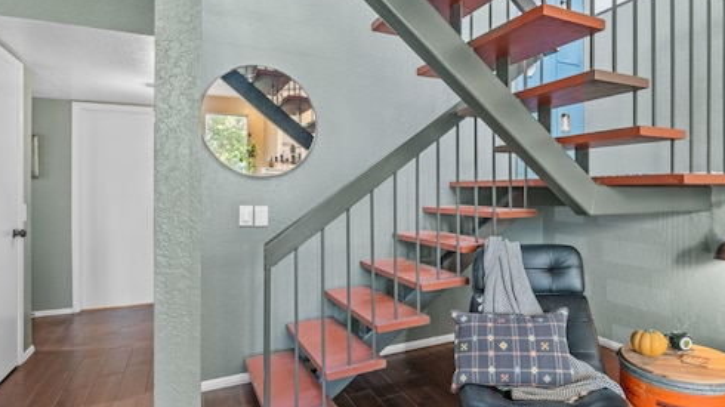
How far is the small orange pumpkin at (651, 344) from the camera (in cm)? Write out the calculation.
Edges: (629, 343), (668, 343)
True size ≈ 18.9 cm
Size in pixels = 668 − 629 = 39 px
Focal length ≈ 460 px
Distance from the camera = focal length × true size ÷ size in pixels = 460 × 18.9 ÷ 39 = 222.9 cm
